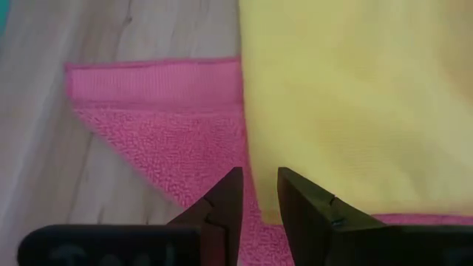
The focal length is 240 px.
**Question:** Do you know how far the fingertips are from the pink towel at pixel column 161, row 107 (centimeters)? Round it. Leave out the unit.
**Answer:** 8

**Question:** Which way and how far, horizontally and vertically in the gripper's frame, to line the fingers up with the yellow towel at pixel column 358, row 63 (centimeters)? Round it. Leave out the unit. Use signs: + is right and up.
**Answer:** [7, 4]

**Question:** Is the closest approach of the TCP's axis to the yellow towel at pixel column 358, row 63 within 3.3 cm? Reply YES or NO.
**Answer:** NO

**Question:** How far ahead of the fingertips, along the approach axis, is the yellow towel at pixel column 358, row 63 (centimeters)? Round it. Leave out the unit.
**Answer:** 6

